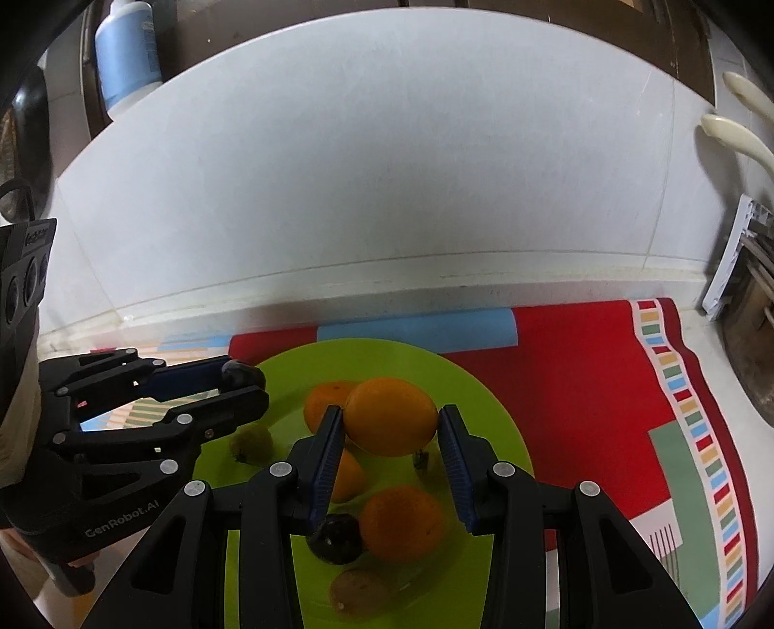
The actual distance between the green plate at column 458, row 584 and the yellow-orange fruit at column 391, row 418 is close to nine centimetres.
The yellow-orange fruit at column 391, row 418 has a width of four centimetres.
